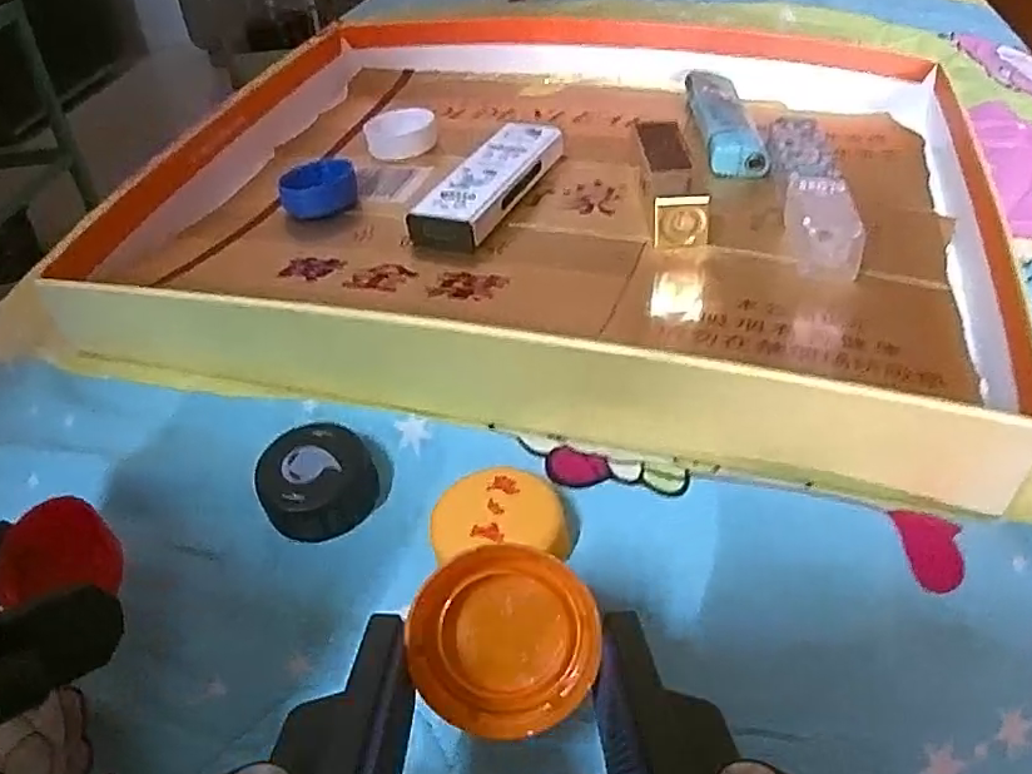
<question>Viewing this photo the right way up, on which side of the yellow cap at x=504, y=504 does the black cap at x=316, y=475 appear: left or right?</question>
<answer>Left</answer>
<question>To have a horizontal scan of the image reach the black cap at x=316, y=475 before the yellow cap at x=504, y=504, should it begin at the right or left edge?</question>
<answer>Left</answer>
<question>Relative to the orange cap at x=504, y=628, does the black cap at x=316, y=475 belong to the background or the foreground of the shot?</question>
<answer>The background</answer>
